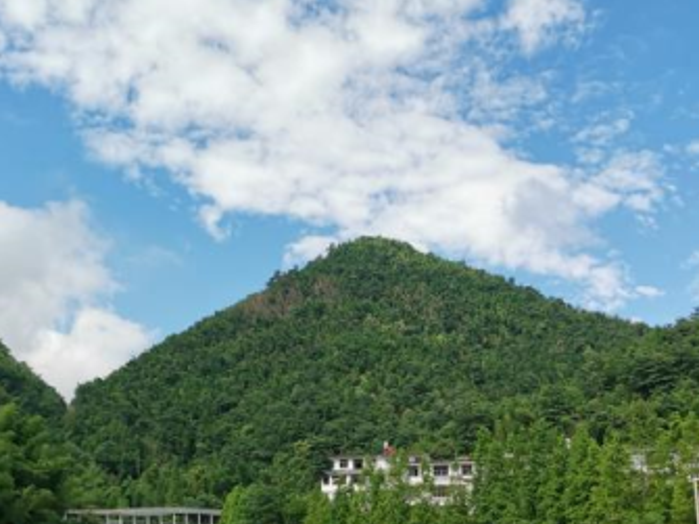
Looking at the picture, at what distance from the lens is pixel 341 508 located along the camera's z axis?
48.4m

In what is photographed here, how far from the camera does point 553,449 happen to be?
3771 centimetres

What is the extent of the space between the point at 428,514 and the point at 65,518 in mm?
14641

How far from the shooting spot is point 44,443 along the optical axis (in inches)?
1683

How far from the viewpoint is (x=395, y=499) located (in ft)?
143

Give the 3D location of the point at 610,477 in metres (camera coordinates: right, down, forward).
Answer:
(8.71, 7.18, 32.51)

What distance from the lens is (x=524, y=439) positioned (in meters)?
40.8

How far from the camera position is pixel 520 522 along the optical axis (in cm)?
3394

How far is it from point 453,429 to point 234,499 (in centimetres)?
2236

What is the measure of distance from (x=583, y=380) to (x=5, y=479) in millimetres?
56174

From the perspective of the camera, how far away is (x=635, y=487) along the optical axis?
33.6 meters

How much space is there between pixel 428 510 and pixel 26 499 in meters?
16.8

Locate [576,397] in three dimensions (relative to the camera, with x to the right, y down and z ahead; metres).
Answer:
(16.54, 9.86, 70.99)

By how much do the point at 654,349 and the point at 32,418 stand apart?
48.5 m

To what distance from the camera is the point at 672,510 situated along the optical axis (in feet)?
101

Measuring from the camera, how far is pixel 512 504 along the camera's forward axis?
36.3 meters

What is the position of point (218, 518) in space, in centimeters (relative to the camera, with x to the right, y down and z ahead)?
(-979, 1922, 7418)

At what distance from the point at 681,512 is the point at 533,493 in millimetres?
6021
